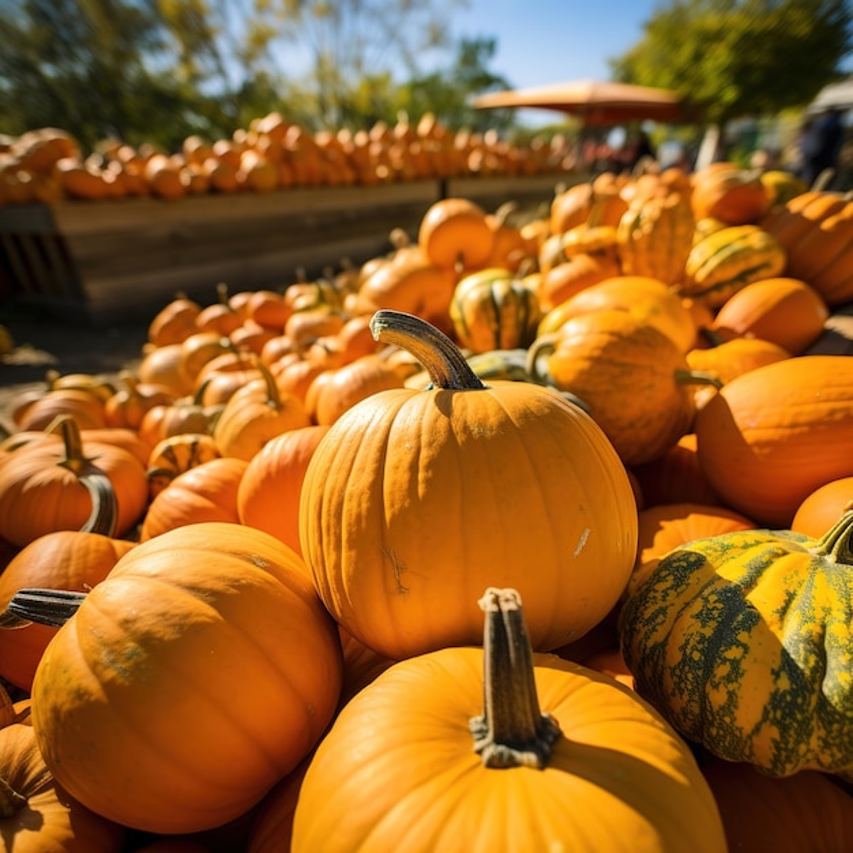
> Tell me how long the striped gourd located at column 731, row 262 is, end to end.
It comes to about 16.3 centimeters.
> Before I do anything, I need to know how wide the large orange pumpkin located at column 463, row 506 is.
I'd say 23.7 centimeters.
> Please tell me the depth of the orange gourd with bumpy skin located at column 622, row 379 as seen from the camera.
It's roughly 66.9 centimeters from the lens.
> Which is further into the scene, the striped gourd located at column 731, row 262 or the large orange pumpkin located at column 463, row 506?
My answer is the striped gourd.
